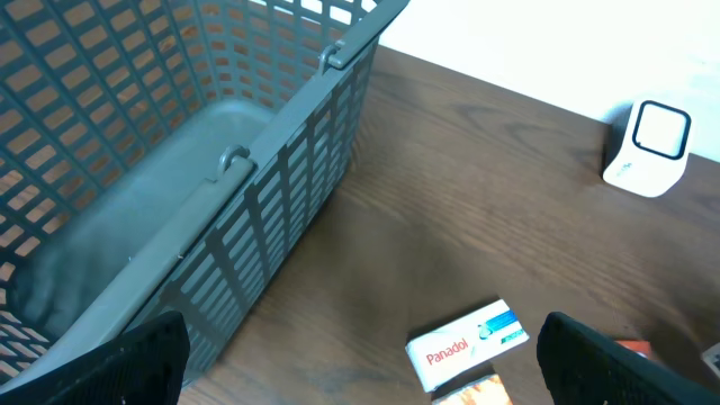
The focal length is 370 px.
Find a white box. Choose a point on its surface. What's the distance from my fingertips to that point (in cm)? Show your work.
Where the fingertips would meet: pixel (359, 331), depth ≈ 9.5 cm
White box: pixel (451, 349), depth ≈ 38.7 cm
Ahead = object depth − fingertip depth = 38.7 − 9.5 = 29.2 cm
Right of the fingertips ≈ 9.5 cm
Down from the fingertips ≈ 12.2 cm
Straight-line distance = √(ahead² + right² + down²) = √(29.2² + 9.5² + 12.2²) = 33.0 cm
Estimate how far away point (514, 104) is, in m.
0.644
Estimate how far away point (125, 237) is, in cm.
41.8
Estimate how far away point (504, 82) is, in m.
0.664
